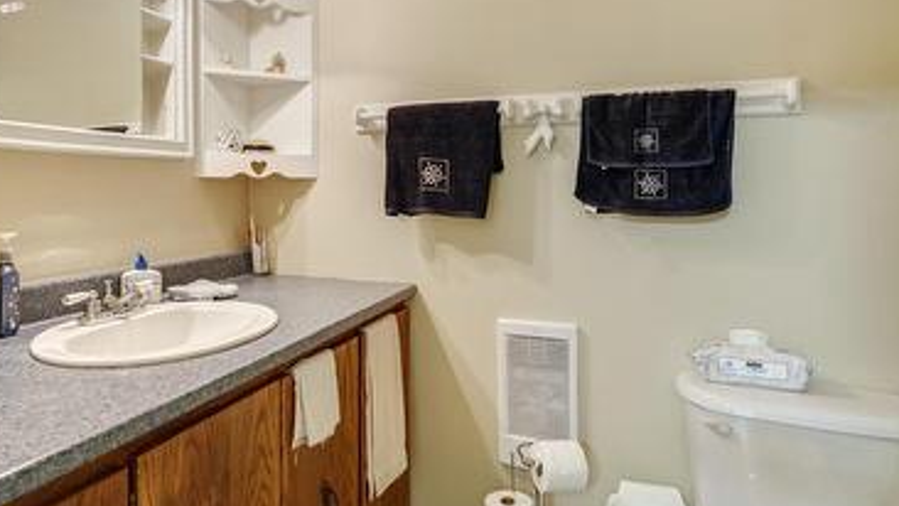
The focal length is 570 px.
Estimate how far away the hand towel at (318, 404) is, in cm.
125.0
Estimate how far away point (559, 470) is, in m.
1.475
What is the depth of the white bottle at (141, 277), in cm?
144.6
